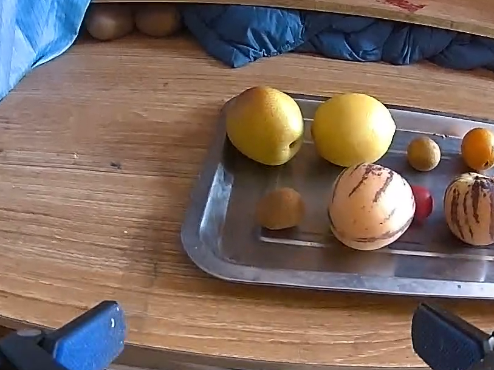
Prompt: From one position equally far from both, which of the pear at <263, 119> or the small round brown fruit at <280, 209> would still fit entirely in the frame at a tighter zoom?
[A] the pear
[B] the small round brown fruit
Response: B

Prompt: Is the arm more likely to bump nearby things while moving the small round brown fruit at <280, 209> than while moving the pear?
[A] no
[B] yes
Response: A

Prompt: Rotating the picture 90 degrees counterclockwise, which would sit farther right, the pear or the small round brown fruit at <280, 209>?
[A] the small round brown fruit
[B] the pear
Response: A

